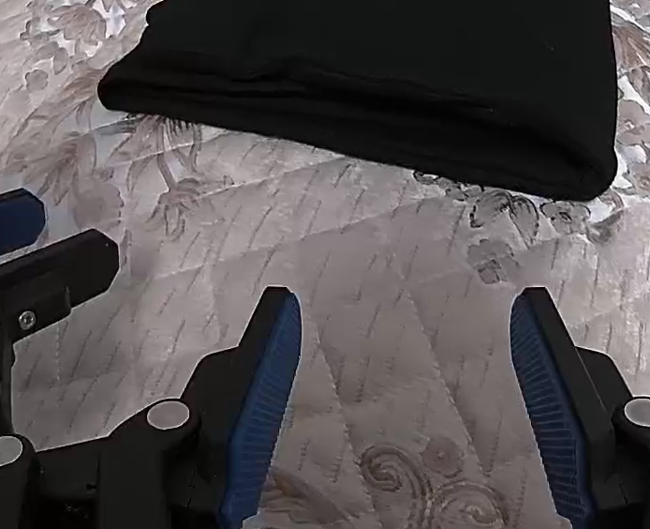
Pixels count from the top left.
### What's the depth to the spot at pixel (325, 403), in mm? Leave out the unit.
161

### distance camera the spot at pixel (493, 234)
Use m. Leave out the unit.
0.179

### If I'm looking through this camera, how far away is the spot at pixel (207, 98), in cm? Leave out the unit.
22.1

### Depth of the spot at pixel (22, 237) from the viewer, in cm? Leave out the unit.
17.2

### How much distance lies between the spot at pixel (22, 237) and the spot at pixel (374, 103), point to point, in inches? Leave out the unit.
5.0

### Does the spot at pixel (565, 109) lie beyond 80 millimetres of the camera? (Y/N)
Y

